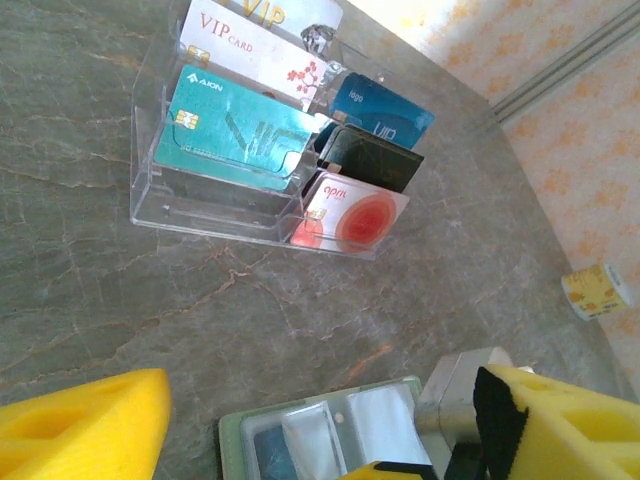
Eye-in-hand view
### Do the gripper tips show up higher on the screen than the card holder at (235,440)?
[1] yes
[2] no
1

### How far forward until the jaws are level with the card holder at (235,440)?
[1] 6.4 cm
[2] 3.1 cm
1

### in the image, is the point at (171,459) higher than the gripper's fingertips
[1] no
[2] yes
1

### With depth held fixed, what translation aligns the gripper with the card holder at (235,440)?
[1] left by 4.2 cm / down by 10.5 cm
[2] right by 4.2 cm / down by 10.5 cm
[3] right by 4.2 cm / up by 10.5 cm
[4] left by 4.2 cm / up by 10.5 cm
1

